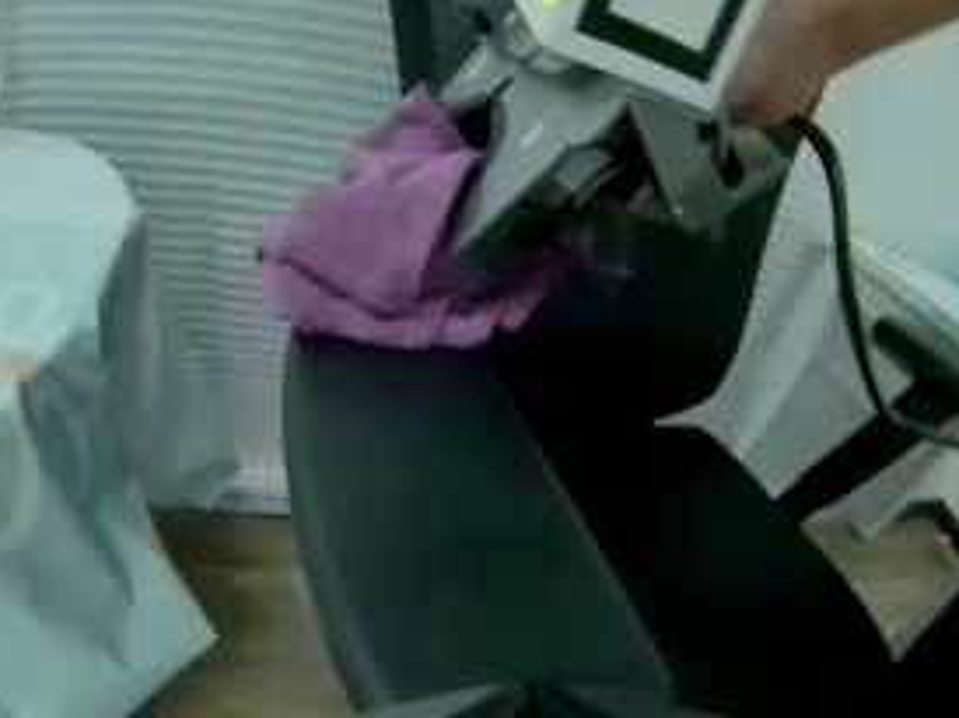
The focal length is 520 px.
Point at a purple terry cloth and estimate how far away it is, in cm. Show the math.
Location: (358, 260)
Edge pixels: (333, 183), (481, 342)
Size in the image = √((481 - 333)² + (342 - 183)²) = 217 px
Actual size ≈ 8.9 cm
Distance = focal length × actual size / size in the image = 520 × 8.9 / 217 = 21.3 cm
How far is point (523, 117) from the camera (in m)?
0.171
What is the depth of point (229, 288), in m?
0.702
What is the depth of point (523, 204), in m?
0.176
